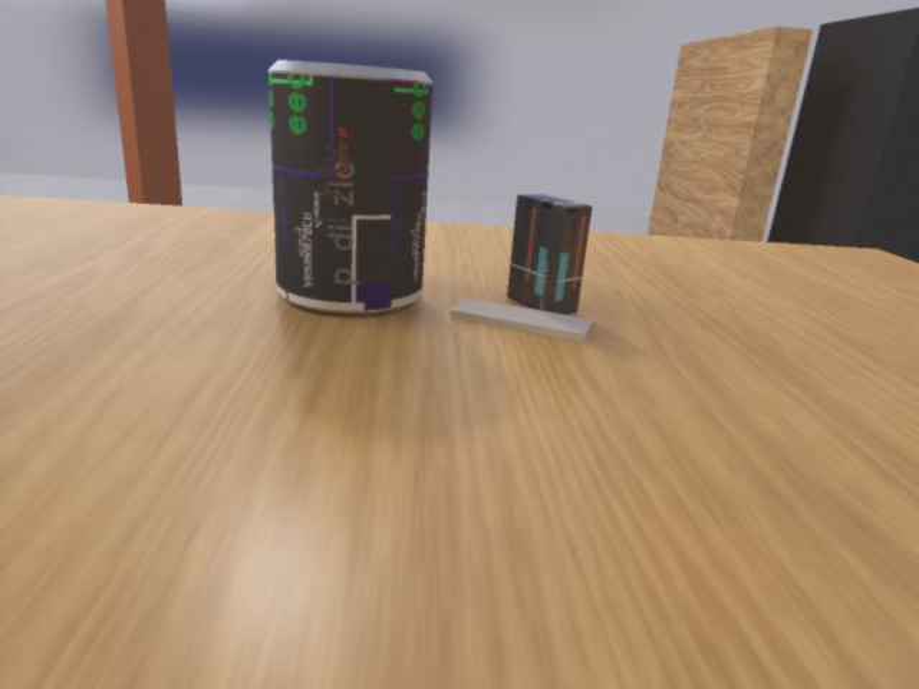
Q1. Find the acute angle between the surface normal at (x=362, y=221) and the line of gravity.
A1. roughly 90°

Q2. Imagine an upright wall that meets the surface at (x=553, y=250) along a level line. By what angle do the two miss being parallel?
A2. roughly 1°

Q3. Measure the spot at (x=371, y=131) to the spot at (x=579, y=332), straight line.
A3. roughly 5.0 inches

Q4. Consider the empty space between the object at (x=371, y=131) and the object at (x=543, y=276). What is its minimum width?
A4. roughly 1.9 inches

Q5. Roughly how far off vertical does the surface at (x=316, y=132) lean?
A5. roughly 0°

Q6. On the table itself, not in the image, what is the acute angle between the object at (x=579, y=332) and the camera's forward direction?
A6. roughly 71°

